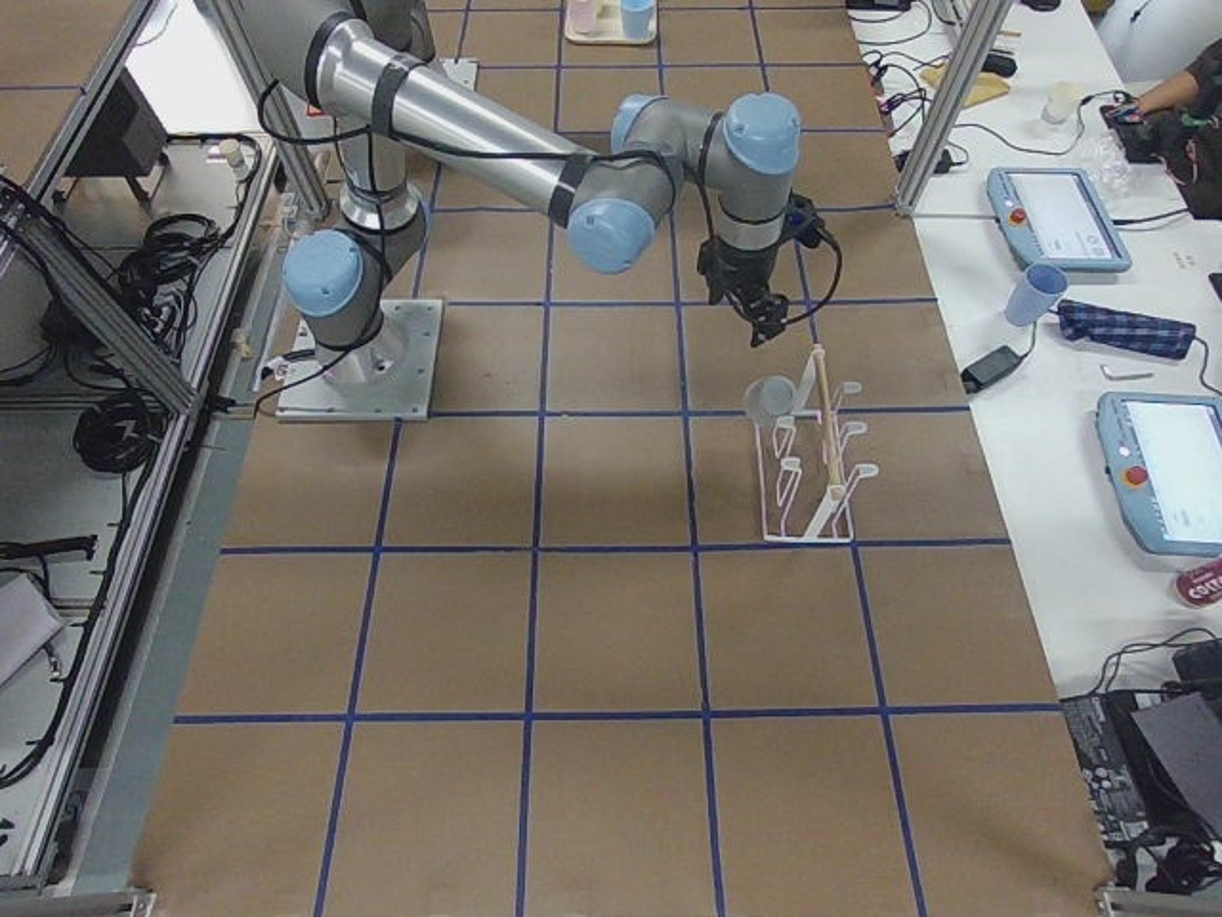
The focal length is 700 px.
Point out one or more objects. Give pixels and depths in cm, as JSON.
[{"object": "grey plastic cup", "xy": [770, 398], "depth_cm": 101.3}, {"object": "black laptop", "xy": [1175, 736], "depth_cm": 88.1}, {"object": "aluminium frame post", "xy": [974, 44], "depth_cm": 111.2}, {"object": "red round tin", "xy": [1198, 587], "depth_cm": 105.0}, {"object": "white wire cup rack", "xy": [806, 478], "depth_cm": 111.0}, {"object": "folded blue plaid umbrella", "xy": [1108, 325], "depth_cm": 130.9}]
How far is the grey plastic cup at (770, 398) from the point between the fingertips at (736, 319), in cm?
12.6
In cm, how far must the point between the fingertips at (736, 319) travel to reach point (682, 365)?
25.9
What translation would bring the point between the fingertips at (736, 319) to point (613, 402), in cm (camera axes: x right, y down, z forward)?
-16.7, 9.9, 21.6
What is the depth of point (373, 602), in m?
1.025
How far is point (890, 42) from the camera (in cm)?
182.1
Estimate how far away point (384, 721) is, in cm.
94.4
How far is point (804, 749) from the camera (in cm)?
92.0
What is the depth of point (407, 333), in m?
1.230
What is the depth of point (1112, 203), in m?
1.514
